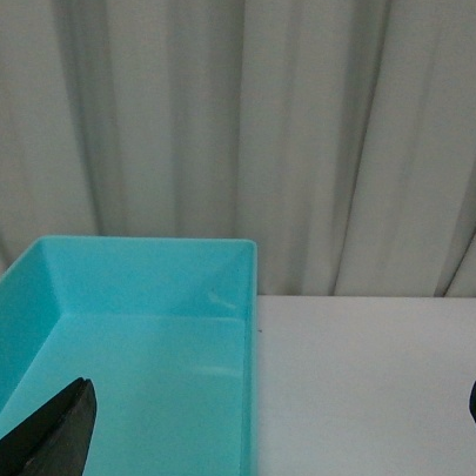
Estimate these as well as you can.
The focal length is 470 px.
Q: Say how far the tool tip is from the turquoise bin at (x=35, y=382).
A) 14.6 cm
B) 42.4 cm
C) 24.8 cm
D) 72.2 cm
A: B) 42.4 cm
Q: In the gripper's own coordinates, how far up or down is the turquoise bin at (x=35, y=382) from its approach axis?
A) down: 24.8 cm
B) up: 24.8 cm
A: A) down: 24.8 cm
